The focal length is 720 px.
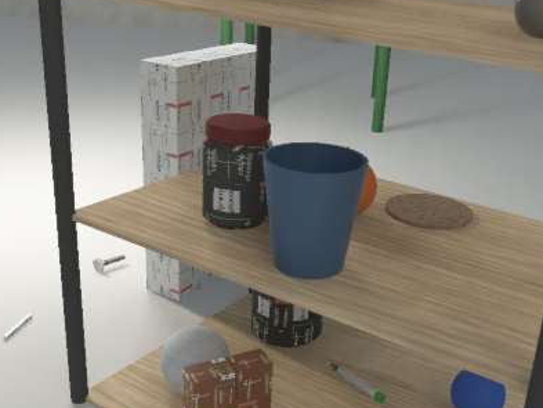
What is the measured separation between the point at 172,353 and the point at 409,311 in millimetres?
294

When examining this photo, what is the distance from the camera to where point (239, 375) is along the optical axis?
0.69 meters

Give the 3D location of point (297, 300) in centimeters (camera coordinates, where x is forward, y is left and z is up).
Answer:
(54.9, -2.0, -7.4)

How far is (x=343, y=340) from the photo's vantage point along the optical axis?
87.3 centimetres

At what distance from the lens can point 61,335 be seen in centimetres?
87.9

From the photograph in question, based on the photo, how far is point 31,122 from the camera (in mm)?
1718

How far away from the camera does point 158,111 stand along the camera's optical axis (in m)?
0.89

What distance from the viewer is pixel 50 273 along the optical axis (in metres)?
1.03

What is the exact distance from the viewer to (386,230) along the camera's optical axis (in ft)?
2.23

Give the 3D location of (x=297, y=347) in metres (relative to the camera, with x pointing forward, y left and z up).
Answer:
(0.856, -0.031, -0.171)

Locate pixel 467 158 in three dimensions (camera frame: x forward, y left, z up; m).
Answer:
(1.620, -0.446, 0.104)

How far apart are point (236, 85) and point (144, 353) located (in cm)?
36.2

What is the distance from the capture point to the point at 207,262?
1.981 feet

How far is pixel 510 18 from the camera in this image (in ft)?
1.94
